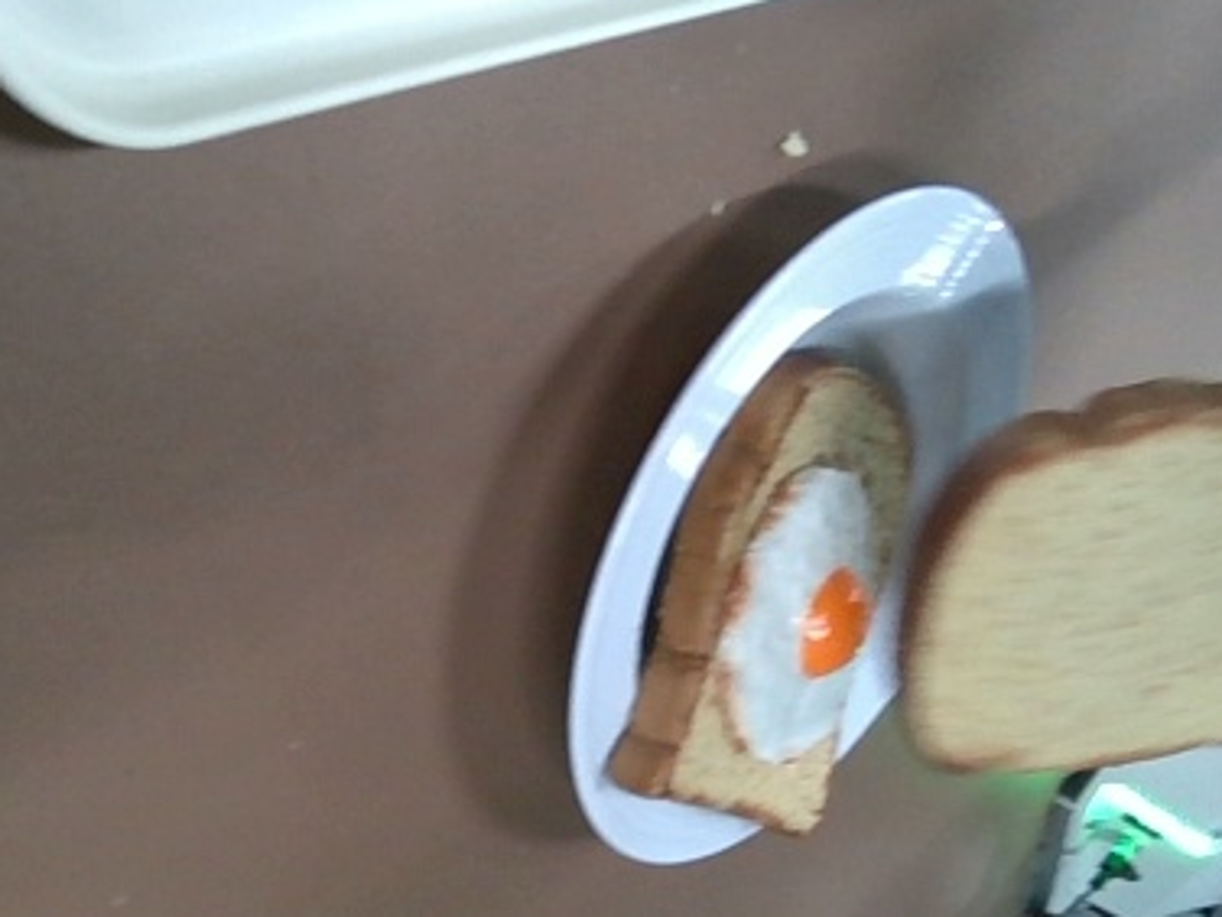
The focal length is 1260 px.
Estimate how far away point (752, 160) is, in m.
0.331
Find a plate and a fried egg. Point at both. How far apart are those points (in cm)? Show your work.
Plate: at (908, 287), depth ≈ 35.9 cm
Fried egg: at (791, 642), depth ≈ 36.5 cm
Gap in the image plane ≈ 10.7 cm
Depth gap = 36.5 − 35.9 = 0.6 cm
Distance = √(gap in the image plane² + depth gap²) = √(10.7² + 0.6²) = 10.7 cm
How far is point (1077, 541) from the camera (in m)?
0.392
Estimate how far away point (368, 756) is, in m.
0.329
